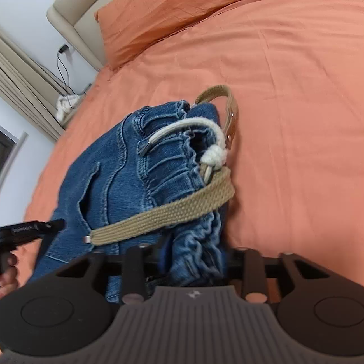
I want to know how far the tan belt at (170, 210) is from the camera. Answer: 12.0 centimetres
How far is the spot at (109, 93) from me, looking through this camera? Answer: 59.7 centimetres
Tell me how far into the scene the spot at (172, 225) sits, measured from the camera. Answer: 12.0 centimetres
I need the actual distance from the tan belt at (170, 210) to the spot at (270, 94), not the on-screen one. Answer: 15.9 centimetres
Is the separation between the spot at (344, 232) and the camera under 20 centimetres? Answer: yes
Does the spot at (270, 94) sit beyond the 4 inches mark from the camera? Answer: yes
